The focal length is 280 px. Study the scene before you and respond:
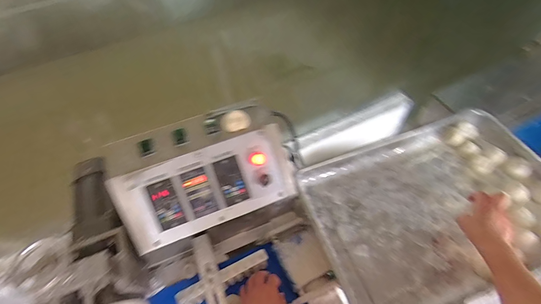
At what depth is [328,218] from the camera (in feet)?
2.179

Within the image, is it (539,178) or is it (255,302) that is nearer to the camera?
(255,302)

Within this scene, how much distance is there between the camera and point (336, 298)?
0.603 metres

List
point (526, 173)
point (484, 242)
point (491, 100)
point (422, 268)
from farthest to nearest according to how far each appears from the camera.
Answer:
1. point (491, 100)
2. point (526, 173)
3. point (422, 268)
4. point (484, 242)

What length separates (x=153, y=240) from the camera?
0.575 m

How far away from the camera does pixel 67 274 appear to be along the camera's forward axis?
0.460 m

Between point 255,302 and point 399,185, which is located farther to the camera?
point 399,185

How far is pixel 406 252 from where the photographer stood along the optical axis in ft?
2.018

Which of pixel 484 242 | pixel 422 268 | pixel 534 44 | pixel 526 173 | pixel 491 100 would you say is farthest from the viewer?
pixel 534 44

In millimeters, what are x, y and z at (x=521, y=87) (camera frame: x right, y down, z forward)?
(725, -186, 814)

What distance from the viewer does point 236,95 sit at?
62.53 inches

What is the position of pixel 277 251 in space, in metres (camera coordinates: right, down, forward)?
(0.015, 0.228, 0.646)

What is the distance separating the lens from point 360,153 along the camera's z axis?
0.735m

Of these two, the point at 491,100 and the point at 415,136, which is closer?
the point at 415,136

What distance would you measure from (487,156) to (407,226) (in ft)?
0.904

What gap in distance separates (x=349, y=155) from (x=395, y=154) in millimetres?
125

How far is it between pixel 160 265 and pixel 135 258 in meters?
0.093

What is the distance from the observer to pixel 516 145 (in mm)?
690

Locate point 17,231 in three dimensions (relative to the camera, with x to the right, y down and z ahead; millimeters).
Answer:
(-1615, 508, 1804)

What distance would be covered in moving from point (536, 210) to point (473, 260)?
186 millimetres

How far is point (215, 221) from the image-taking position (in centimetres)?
60.4

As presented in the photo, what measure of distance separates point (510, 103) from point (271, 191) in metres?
0.776

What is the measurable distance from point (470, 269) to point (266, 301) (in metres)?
0.433
